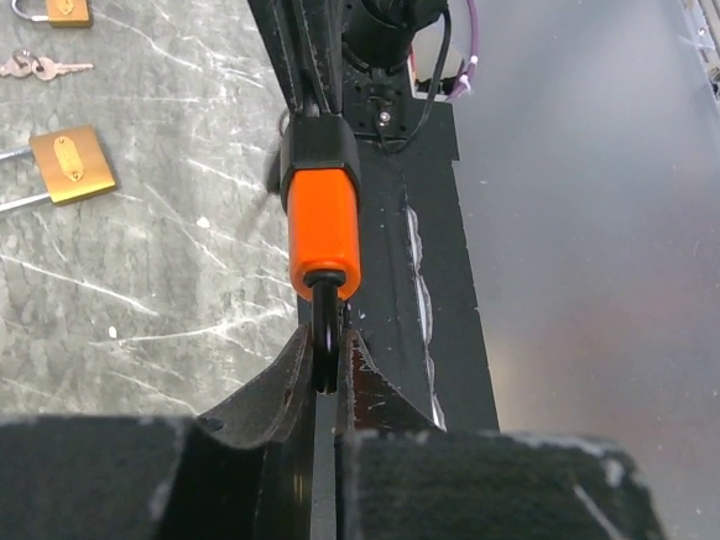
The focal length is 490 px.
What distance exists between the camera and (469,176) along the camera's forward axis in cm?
46.6

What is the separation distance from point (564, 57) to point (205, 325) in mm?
497

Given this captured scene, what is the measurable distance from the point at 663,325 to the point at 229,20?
50.9 cm

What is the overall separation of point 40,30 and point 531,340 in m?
0.494

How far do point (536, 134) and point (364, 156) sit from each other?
0.195m

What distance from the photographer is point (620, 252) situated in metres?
0.486

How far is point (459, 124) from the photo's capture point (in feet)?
1.589

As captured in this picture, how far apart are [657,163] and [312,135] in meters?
0.546

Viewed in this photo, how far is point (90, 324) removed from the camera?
33.7 cm

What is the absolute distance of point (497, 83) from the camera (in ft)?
1.701

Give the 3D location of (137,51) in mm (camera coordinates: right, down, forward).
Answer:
(-194, -191, 420)

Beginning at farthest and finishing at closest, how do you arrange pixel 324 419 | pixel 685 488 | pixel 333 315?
pixel 685 488
pixel 333 315
pixel 324 419

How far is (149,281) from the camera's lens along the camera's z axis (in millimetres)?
357

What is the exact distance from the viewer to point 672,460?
1.382ft

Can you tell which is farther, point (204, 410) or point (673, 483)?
point (673, 483)

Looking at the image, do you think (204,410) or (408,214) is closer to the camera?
(204,410)

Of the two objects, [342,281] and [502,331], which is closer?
[342,281]

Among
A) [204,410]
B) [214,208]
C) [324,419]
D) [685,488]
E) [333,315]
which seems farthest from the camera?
[685,488]

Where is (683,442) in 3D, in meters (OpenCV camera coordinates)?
(0.290, 0.155, 0.430)

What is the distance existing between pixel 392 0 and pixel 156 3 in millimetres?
225

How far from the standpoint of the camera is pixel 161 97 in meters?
0.412

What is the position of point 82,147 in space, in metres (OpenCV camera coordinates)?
(-0.211, -0.093, 0.364)

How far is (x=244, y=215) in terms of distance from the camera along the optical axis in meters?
0.395
